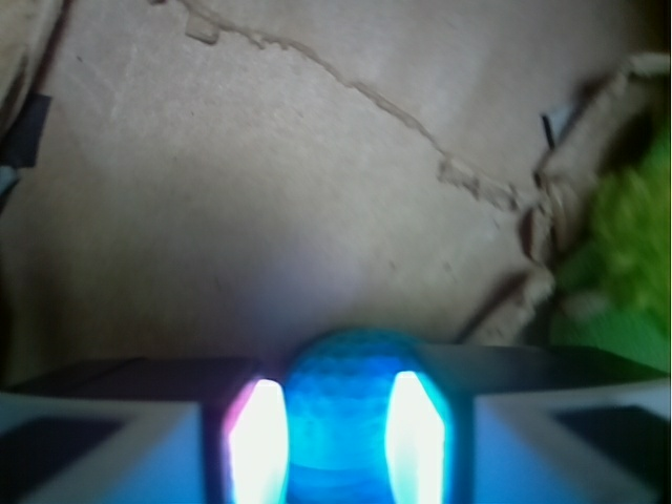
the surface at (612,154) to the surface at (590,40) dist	1.1 inches.
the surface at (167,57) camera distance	2.4 inches.
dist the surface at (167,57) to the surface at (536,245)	3.6 inches.
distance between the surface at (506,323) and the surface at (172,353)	3.2 inches.
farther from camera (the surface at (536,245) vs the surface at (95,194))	The surface at (536,245).
